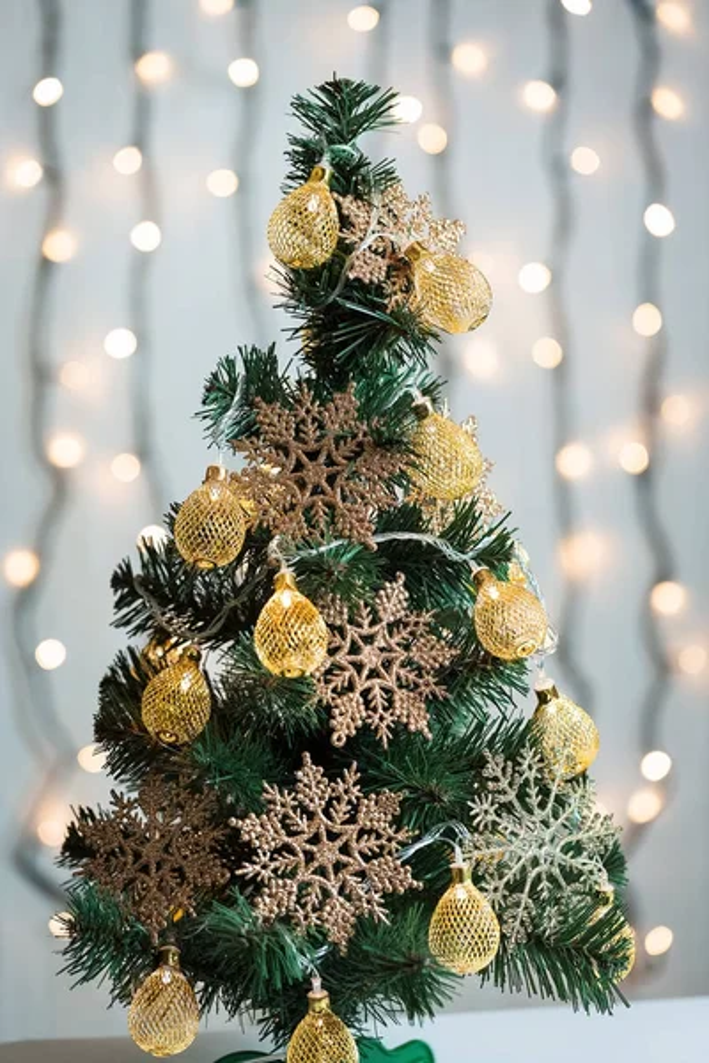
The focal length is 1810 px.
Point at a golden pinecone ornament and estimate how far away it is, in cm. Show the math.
Pixel: (463, 927)
Opposite edges: (459, 863), (467, 973)
Size in pixels = √((467 − 459)² + (973 − 863)²) = 110 px
True size ≈ 5.3 cm
Distance = focal length × true size / size in pixels = 1810 × 5.3 / 110 = 87.2 cm
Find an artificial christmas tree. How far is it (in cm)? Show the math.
Pixel: (339, 675)
Opposite edges: (332, 1058), (353, 87)
Size in pixels = √((353 − 332)² + (1058 − 87)²) = 971 px
True size ≈ 49.8 cm
Distance = focal length × true size / size in pixels = 1810 × 49.8 / 971 = 92.8 cm
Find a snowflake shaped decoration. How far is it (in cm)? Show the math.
Pixel: (325, 853)
Opposite edges: (307, 753), (342, 950)
Size in pixels = √((342 − 307)² + (950 − 753)²) = 200 px
True size ≈ 9.8 cm
Distance = focal length × true size / size in pixels = 1810 × 9.8 / 200 = 88.7 cm
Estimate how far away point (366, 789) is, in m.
0.93
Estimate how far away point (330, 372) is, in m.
0.97
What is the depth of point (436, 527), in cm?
96.5
